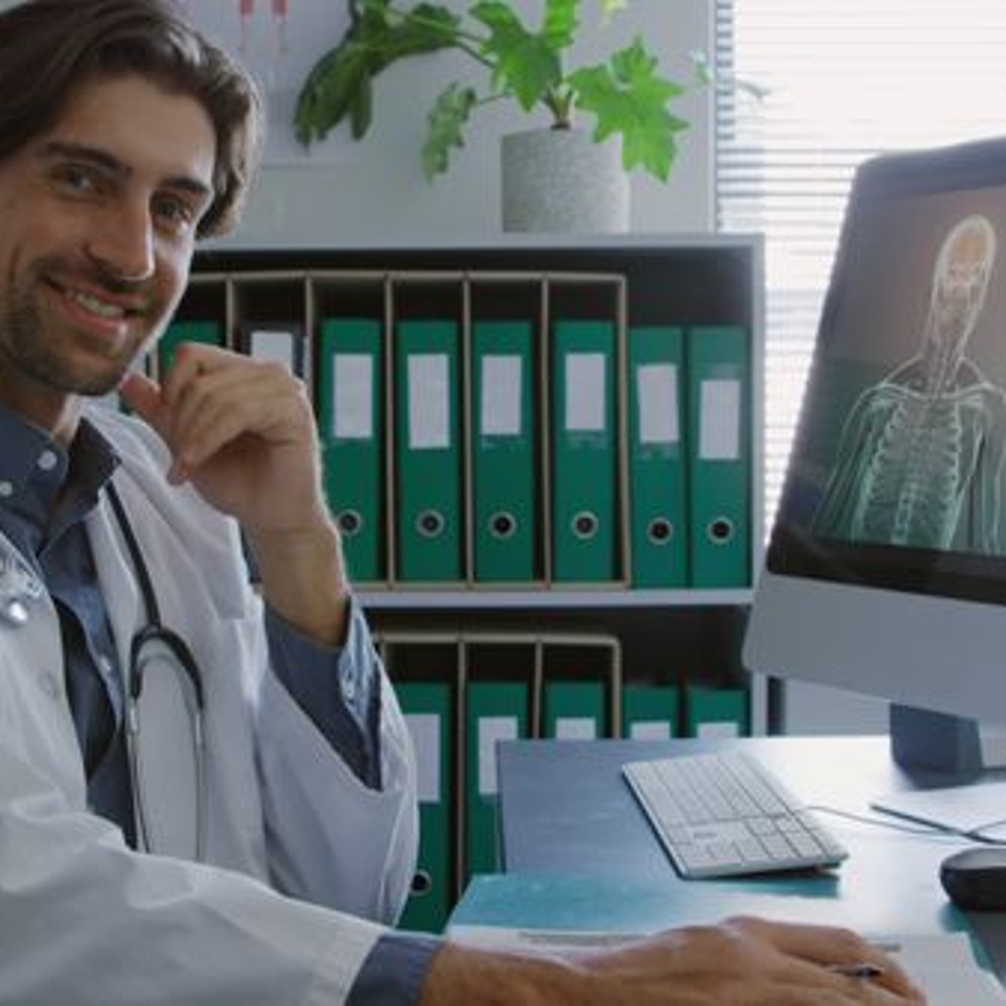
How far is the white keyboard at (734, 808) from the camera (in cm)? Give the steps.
Edges: (622, 767), (847, 858)
True size ~ 18.0 cm
Apparent size = sqrt((847 - 622)**2 + (858 - 767)**2) = 243 px
Focal length ~ 1650 px
Depth = focal length * true size / apparent size = 1650 * 18.0 / 243 = 122.2 cm
